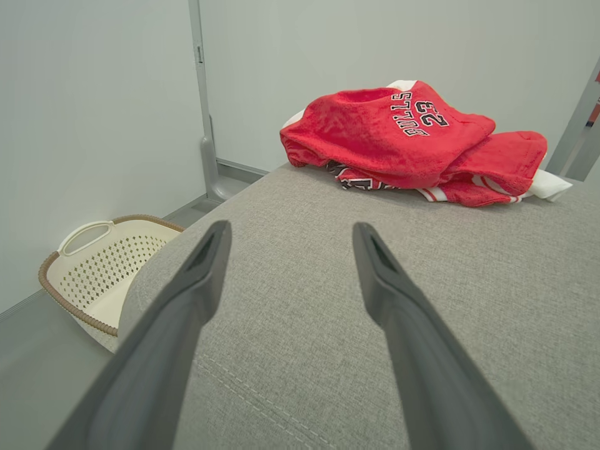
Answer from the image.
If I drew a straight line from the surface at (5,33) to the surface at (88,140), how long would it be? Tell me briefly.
203 millimetres or so.
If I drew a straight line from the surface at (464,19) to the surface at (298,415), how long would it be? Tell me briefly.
781 millimetres or so.
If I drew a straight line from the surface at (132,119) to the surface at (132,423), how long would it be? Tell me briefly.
704 millimetres or so.
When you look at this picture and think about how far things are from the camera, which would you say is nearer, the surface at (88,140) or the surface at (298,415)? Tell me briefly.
Going with the surface at (298,415).
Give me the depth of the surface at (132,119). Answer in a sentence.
That's 618 millimetres.
